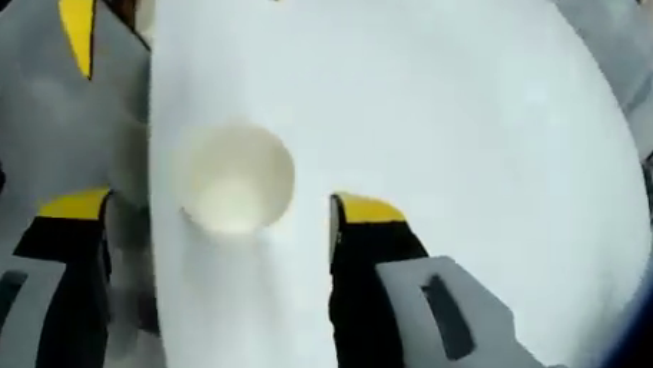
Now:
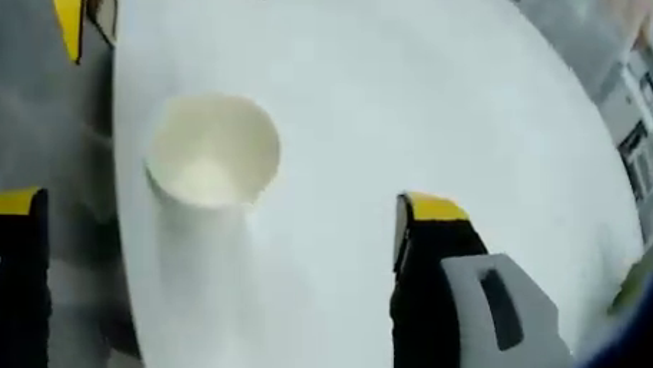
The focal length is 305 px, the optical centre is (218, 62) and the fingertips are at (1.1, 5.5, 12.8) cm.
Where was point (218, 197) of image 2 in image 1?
[238, 223]
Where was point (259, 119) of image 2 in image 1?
[274, 148]
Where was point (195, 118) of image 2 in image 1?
[216, 146]
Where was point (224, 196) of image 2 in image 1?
[243, 223]
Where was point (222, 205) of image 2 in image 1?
[241, 232]
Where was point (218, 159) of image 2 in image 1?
[235, 186]
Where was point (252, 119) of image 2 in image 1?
[267, 149]
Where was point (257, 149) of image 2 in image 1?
[271, 178]
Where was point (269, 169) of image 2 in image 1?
[284, 199]
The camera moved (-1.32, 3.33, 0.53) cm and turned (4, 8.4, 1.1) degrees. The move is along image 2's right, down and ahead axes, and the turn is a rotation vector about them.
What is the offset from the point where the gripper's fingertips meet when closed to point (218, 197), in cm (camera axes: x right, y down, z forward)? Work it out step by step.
Same point in image 1: (238, 223)
Lens distortion: too large to triangulate
Estimated depth ≈ 13.9 cm
Right of the camera ≈ 0.0 cm
Down from the camera ≈ 6.6 cm
From the fingertips = (right, down, depth) - fingertips = (0.0, 6.6, 13.9) - (1.1, 5.5, 12.8) = (-1.1, 1.1, 1.1) cm
Would closing now pinch that exact spot? maybe
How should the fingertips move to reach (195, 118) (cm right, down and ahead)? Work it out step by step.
Same point in image 1: (216, 146)
Lens distortion: small
With the camera's turn undone = (216, 146) rotated by (-4, -8.4, -1.1) degrees = (172, 171)
Parallax in y = 171 - 118 = 53 px
Pixels from centre = 171 - 62 = 109 px
Depth = (focal length * move down - pixels from centre * move ahead) / parallax = (305 * 3.33 - 109 * 0.53) / 53 = (1015.65 - 57.77) / 53 = 957.88 / 53 = 18.1 cm
Right of the camera = (x - centre x) * depth / focal length = (195 - 218) * 18.1 / 305 = -1.4 cm
Down from the camera = (y - centre y) * depth / focal length = (118 - 62) * 18.1 / 305 = 3.3 cm
From the fingertips = (right, down, depth) - fingertips = (-1.4, 3.3, 18.1) - (1.1, 5.5, 12.8) = (-2.5, -2.2, 5.3) cm
Would closing now pinch that exact spot? no
